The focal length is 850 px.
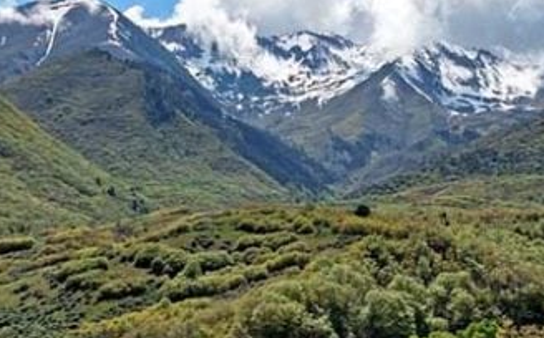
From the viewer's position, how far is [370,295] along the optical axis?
68172 mm

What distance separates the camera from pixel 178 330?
6450 centimetres

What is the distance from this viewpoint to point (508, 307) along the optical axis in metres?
75.3

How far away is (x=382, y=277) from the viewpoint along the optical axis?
78358 mm

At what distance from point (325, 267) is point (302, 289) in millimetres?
11443

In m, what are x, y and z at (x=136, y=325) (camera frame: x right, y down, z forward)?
(-10.83, 12.73, 72.21)

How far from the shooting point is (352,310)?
67.6m

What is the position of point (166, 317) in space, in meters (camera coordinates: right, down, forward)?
(-8.36, 11.99, 71.44)

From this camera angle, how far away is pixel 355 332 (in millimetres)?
66880

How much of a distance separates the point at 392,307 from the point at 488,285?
46.7ft

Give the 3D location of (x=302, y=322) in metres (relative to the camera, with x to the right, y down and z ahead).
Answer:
(2.38, 11.35, 64.10)

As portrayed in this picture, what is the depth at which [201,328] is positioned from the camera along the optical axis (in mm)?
64196

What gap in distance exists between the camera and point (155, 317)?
236 ft

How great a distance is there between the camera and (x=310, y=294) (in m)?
68.0
